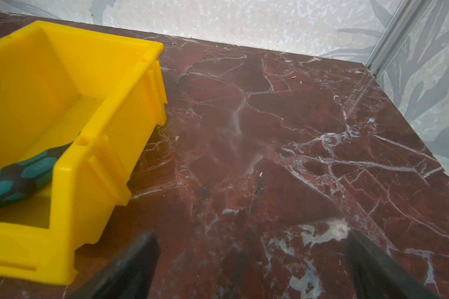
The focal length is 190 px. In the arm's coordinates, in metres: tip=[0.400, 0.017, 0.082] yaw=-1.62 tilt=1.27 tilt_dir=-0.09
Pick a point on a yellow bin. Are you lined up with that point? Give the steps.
Yellow bin: at (73, 84)
Where the gripper would land if lowered vertically: (239, 274)
Error right in the image ≈ -0.202 m
Error up in the image ≈ 0.156 m
Image right, in the arm's axes = (cos(yaw), sin(yaw)) = (cos(-1.62), sin(-1.62)) = (-0.049, -0.999)
Image up, in the arm's axes = (-sin(yaw), cos(yaw)) = (0.999, -0.049)
Move = error right × image right + error up × image up = -0.202 × (-0.049, -0.999) + 0.156 × (0.999, -0.049) = (0.166, 0.194) m
New position = tip + move = (0.400, 0.017) + (0.166, 0.194) = (0.566, 0.211) m
Length of the move = √(0.166² + 0.194²) = 0.255 m
Lined up (within 0.02 m)? 0.255 ≥ 0.02, so no
